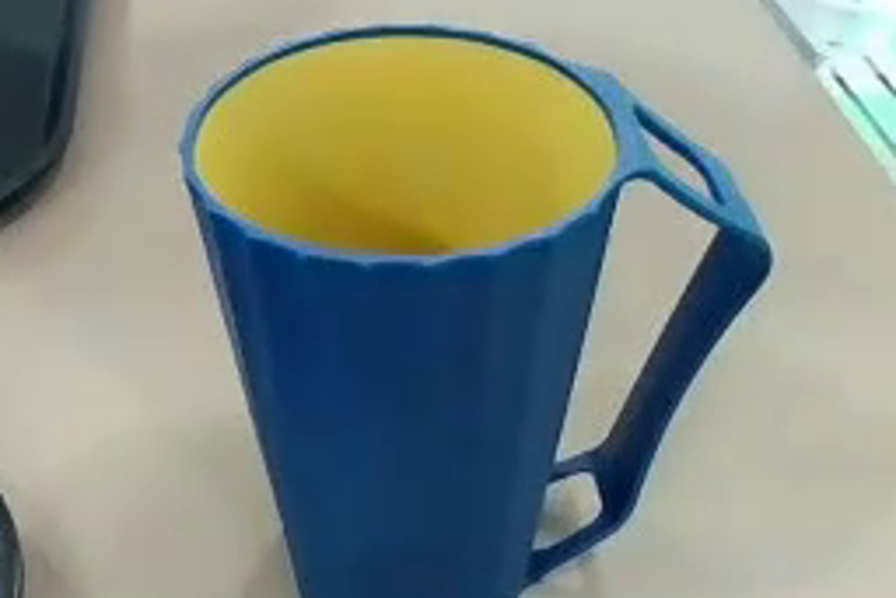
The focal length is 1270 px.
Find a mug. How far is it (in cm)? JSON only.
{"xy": [439, 344], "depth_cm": 20.6}
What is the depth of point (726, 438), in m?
0.321
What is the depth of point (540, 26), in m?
0.488
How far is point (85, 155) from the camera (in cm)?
42.2
